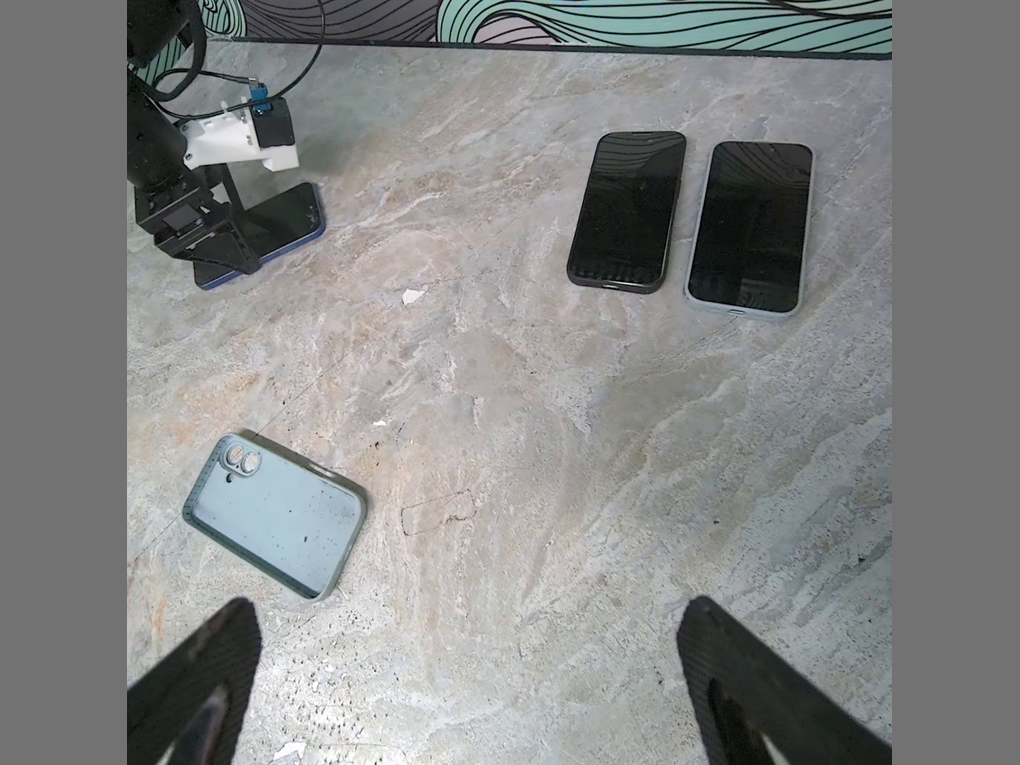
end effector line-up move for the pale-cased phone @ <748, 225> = right 21.7 cm; up 3.7 cm
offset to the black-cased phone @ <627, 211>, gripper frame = right 13.8 cm; up 4.2 cm; forward 31.2 cm
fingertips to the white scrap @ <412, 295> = 31.9 cm
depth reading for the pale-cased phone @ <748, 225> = 32.5 cm
